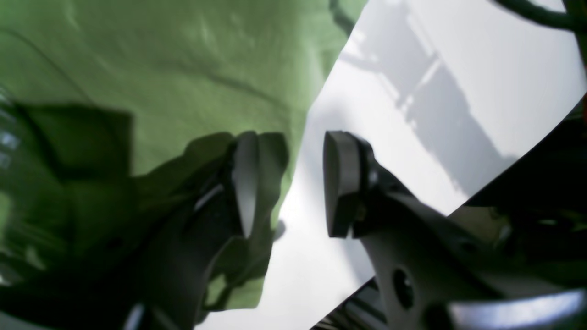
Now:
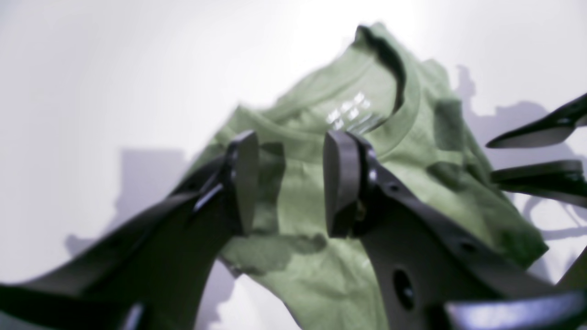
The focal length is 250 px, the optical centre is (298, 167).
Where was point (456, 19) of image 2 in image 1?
out of view
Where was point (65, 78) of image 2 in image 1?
out of view
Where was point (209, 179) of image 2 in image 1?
on the gripper
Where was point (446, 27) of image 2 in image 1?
out of view
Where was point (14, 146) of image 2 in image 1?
out of view
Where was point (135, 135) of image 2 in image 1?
out of view
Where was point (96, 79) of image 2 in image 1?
out of view
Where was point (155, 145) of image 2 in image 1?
out of view
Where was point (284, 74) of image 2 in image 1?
out of view
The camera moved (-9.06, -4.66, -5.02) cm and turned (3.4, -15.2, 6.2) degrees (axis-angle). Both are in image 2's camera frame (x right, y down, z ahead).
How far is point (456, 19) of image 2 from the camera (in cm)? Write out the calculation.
Match in image 1: out of view, so can't triangulate
Depth by eye ≈ 26.2 cm
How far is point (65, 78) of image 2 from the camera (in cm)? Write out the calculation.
Match in image 1: out of view, so can't triangulate
Depth by eye ≈ 18.1 cm
